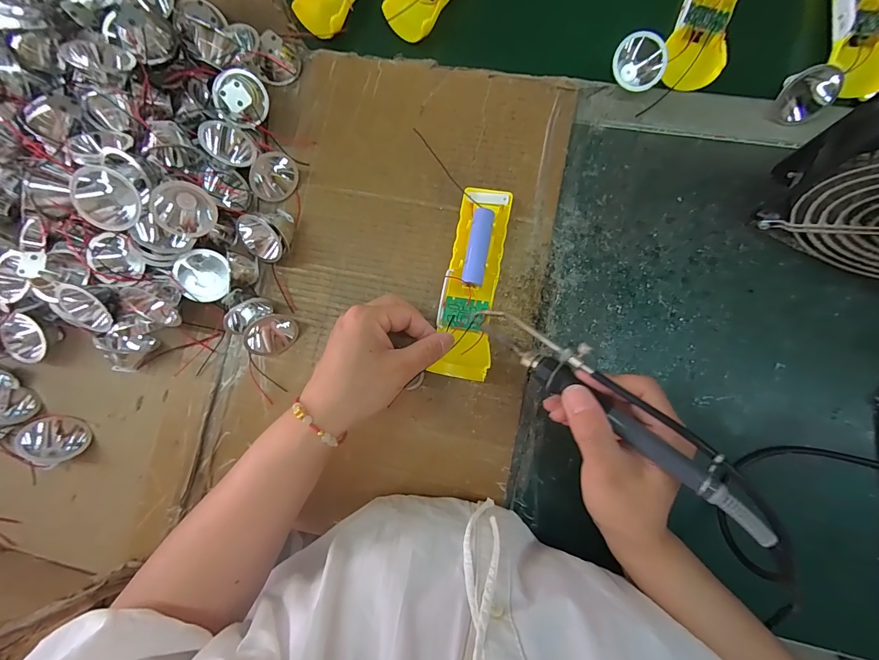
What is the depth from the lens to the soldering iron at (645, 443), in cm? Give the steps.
Edge pixels: (478, 311), (778, 539)
Real span parallel to the image plane ≈ 23.7 cm
Span in pixels = sqrt((778 - 478)^2 + (539 - 311)^2) = 377 px
Focal length ≈ 380 px
Depth = focal length * real span / span in pixels = 380 * 23.7 / 377 = 23.9 cm
